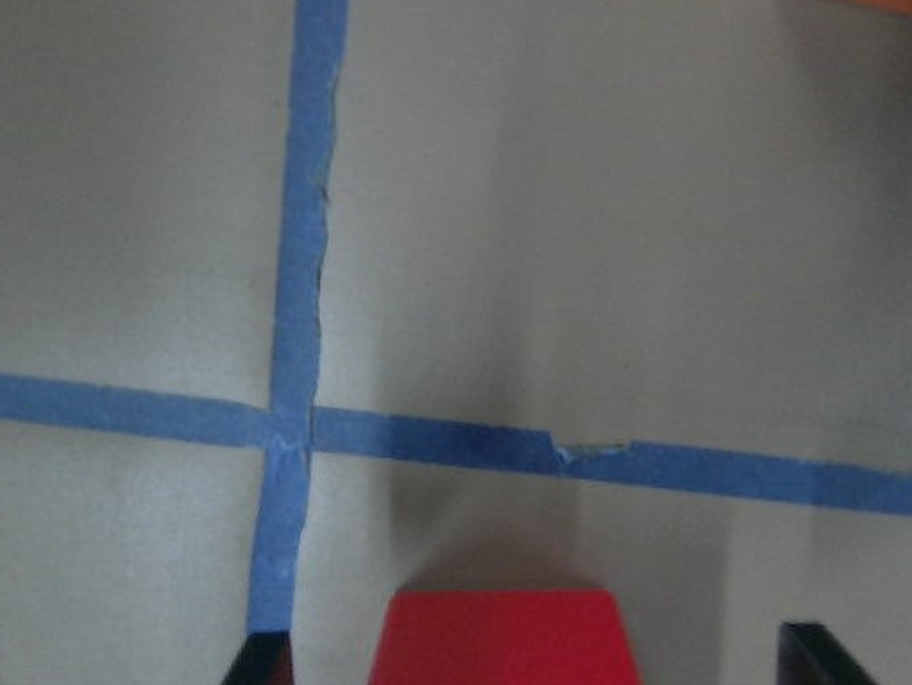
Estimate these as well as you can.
1. How far left/right, up/down and in/out from the fingertips is the red block at (506, 684)? Measure in cm.
0.5 centimetres left, then 0.1 centimetres down, then 1.2 centimetres back
